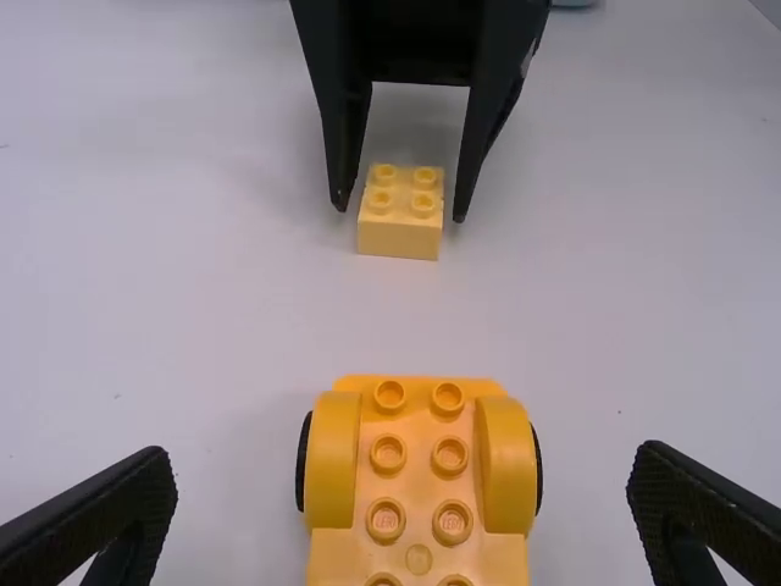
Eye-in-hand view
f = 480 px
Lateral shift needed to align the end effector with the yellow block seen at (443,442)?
Right 0.4 inches

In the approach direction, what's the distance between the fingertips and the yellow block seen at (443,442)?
~1.0 inches

